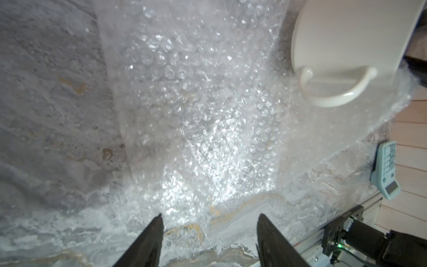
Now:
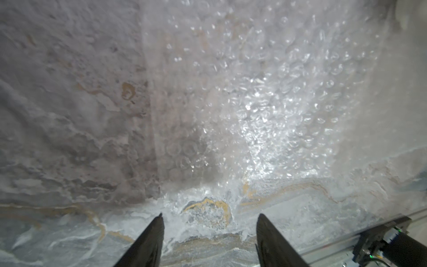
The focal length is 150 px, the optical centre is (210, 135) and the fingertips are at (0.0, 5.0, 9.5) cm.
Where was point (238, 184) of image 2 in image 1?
[207, 208]
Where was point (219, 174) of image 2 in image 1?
[190, 205]
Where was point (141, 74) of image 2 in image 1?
[117, 140]
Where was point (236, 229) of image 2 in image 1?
[210, 245]
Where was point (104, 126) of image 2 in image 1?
[89, 182]
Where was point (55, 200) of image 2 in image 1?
[48, 249]
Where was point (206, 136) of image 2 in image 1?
[174, 176]
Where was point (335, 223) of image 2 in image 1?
[298, 222]
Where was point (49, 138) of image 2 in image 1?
[44, 200]
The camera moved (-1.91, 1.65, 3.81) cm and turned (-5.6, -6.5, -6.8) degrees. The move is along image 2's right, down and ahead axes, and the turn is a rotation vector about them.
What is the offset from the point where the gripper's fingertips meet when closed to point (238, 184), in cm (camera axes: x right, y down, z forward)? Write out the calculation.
Same point in image 1: (207, 208)
Lens distortion: small
Corrected for the turn = (207, 208) rotated by (5.6, 6.5, 6.8) degrees = (216, 191)
Disparity in x = 216 - 238 = -22 px
Pixels from centre = 216 - 210 = 6 px
Depth = (focal length * move right - pixels from centre * move ahead) / disparity = (150 * (-1.91) - 6 * 3.81) / (-22) = (-286.5 - 22.86) / (-22) = -309.36 / (-22) = 14.1 cm
Right of the camera: about 2.7 cm
Down from the camera: about 4.3 cm
Offset = (right, down, depth) - fingertips = (2.7, 4.3, 14.1) - (0.0, 5.0, 9.5) = (2.7, -0.7, 4.6) cm
If I closed now, would that point be between the fingertips? no
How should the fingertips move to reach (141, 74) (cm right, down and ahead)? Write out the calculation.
Same point in image 1: (117, 140)
Lens distortion: small, but non-square pixels can throw off triangulation
Estimated depth: about 8.4 cm
Right of the camera: about -3.9 cm
Down from the camera: about -3.2 cm
Offset = (right, down, depth) - fingertips = (-3.9, -3.2, 8.4) - (0.0, 5.0, 9.5) = (-3.9, -8.2, -1.1) cm
If I closed now, would that point be between the fingertips? no
